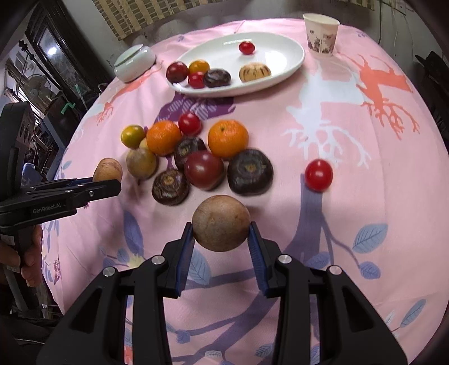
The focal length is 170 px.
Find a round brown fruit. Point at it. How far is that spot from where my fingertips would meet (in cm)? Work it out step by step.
Where the fingertips would meet: at (224, 231), depth ≈ 12.9 cm
Round brown fruit: at (220, 221), depth ≈ 10.5 cm
Forward = object depth − fingertip depth = 10.5 − 12.9 = -2.4 cm
Right of the fingertips ≈ -0.2 cm
Down from the fingertips ≈ -1.3 cm
Total distance = √(forward² + right² + down²) = √((-2.4)² + (-0.2)² + (-1.3)²) = 2.7 cm
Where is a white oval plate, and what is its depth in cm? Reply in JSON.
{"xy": [279, 52], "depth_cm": 25.1}
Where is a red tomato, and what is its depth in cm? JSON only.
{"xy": [318, 171], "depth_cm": 13.8}
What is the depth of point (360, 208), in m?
0.129
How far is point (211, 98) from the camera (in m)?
0.251
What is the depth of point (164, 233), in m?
0.181
